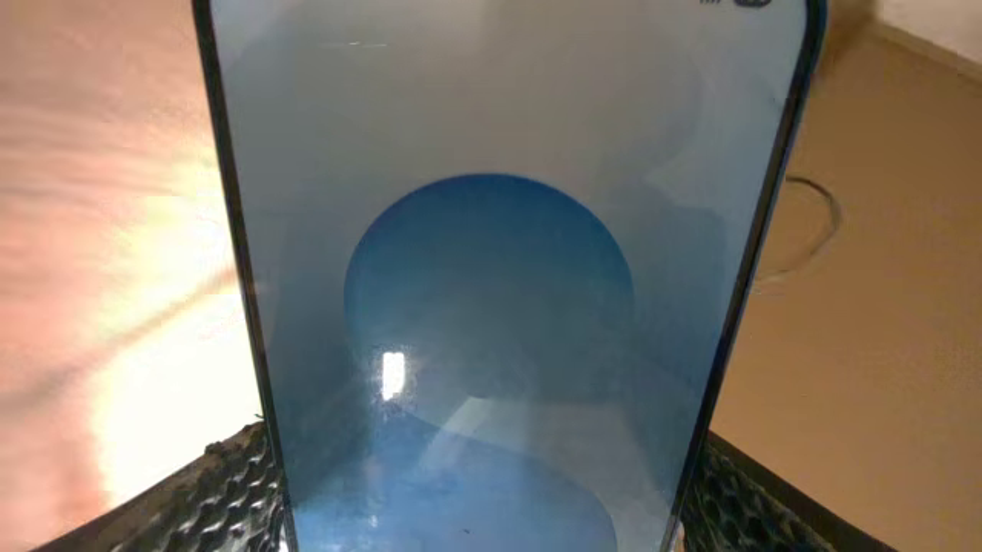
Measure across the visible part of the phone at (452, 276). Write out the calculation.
Physical size ≈ 7.6 cm
Opposite edges: (240, 276), (751, 276)
Apparent size = 751 − 240 = 511 px
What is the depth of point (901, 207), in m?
0.715
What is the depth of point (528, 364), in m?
0.079
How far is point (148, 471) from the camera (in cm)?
35.1
